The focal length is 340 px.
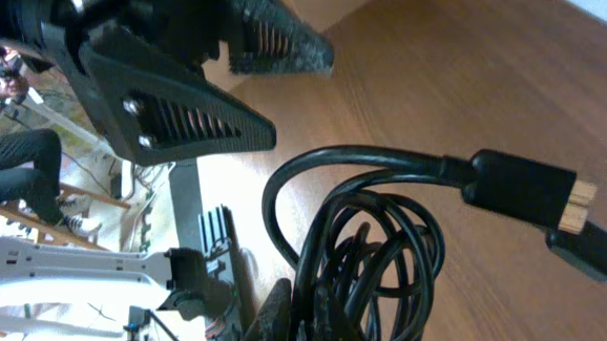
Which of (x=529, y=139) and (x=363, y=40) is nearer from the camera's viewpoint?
(x=529, y=139)

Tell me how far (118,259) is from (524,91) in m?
0.659

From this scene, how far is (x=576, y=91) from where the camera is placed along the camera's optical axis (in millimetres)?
519

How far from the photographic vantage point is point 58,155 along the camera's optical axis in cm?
172.9

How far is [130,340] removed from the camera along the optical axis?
1.680m

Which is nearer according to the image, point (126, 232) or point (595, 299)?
point (595, 299)

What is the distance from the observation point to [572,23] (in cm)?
57.8

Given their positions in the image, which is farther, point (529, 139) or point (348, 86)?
point (348, 86)

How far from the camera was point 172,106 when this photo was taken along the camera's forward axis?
0.480 feet

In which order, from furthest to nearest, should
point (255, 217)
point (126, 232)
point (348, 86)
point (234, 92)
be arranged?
point (126, 232), point (234, 92), point (348, 86), point (255, 217)

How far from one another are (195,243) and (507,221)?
1.564 m

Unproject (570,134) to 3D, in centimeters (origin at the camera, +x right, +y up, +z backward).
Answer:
(39.1, 5.2, -49.2)

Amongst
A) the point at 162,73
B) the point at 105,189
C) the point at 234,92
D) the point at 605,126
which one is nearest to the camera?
the point at 162,73

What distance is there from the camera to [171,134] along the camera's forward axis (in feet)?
0.528

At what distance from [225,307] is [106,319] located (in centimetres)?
168.5

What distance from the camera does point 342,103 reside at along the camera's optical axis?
72.2 cm

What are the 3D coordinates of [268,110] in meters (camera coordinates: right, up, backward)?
(-0.084, 0.142, -0.815)

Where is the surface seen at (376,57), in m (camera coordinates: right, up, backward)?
(0.160, 0.248, -0.746)

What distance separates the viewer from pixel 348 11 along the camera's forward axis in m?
0.857

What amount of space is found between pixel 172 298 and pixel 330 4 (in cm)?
72.8

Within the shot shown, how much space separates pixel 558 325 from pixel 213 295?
45.8 centimetres

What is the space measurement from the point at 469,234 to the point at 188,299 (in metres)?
0.406

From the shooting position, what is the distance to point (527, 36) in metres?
0.605
